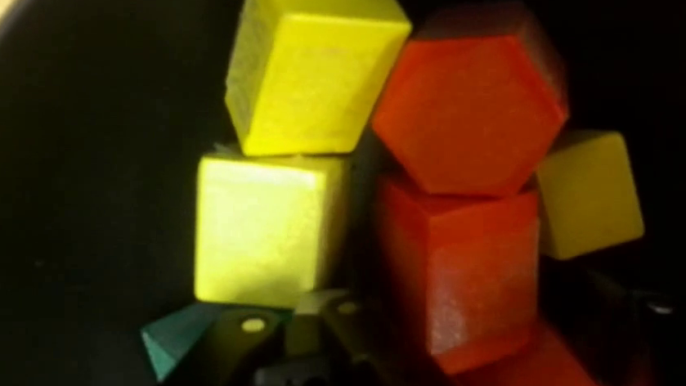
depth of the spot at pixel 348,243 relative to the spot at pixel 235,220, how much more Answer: ~2 centimetres.
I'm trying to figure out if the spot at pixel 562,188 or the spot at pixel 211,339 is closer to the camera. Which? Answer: The spot at pixel 211,339.
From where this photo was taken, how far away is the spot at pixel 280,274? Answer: ~14 centimetres.
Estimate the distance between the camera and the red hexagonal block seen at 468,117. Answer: ~12 centimetres.
